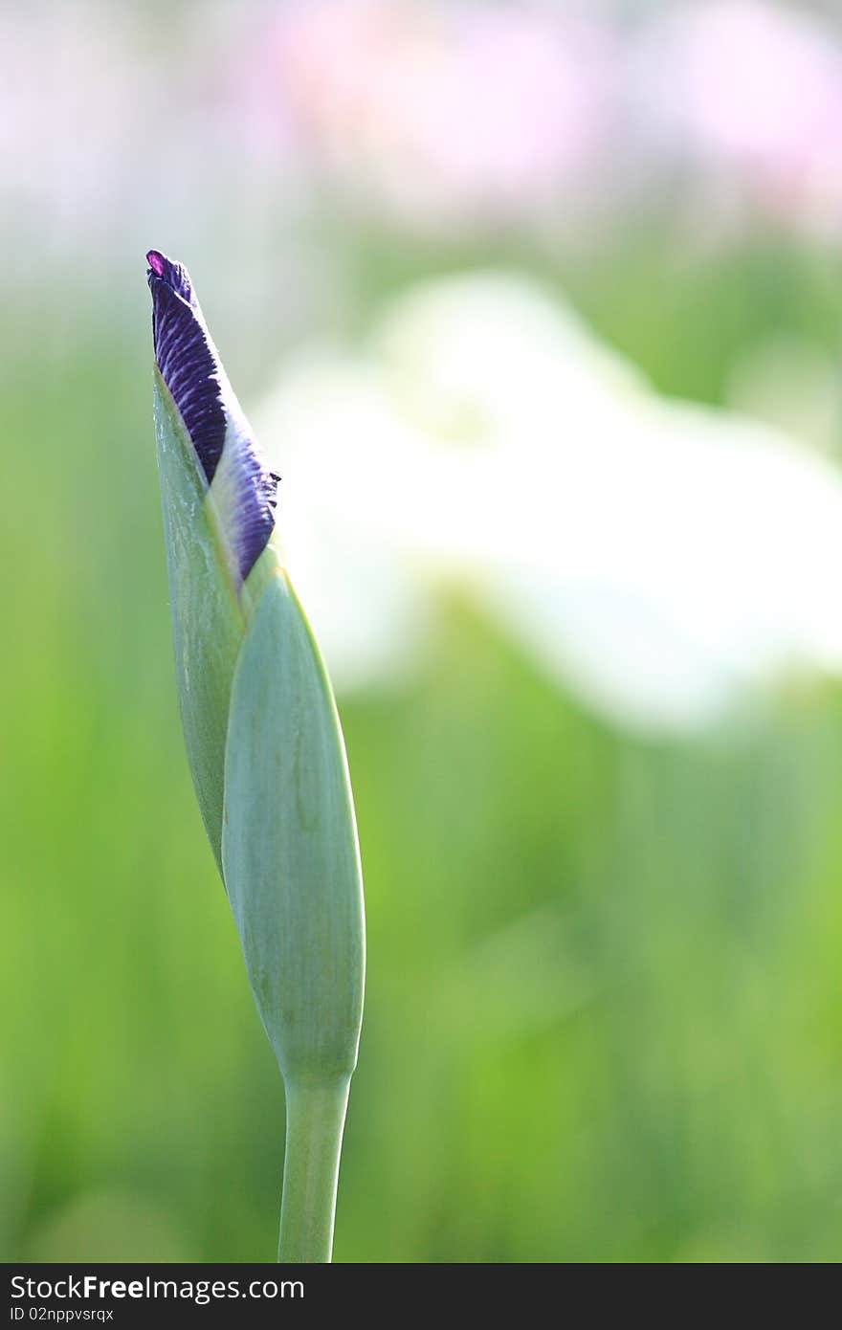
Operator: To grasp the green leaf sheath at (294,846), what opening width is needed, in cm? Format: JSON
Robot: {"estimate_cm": 1.5}
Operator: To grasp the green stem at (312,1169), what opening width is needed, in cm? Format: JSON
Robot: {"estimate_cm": 0.6}
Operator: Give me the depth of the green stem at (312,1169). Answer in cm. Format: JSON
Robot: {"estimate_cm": 26.1}
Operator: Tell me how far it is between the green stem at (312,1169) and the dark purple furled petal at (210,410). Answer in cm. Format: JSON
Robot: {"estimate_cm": 8.7}
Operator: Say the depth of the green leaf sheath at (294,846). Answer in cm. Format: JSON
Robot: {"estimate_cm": 27.3}
